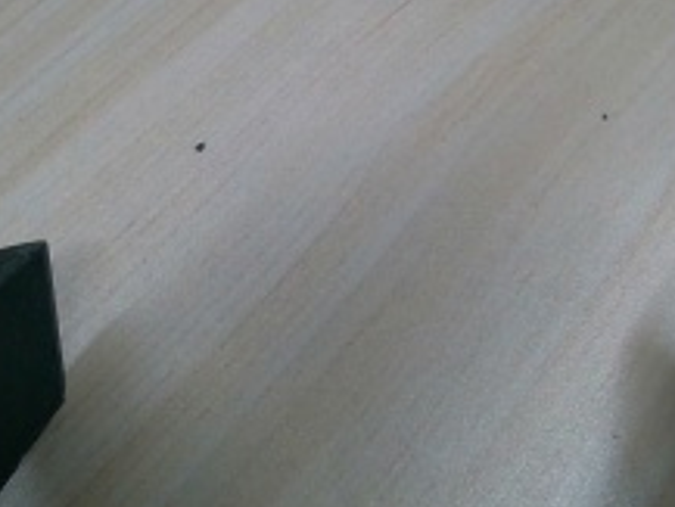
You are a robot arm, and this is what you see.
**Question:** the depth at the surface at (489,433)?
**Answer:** 9.8 cm

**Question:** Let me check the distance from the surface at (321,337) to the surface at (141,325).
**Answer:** 2.8 cm

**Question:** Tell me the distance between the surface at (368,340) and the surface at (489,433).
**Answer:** 2.2 cm

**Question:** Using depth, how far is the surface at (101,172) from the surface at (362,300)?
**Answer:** 5.0 cm

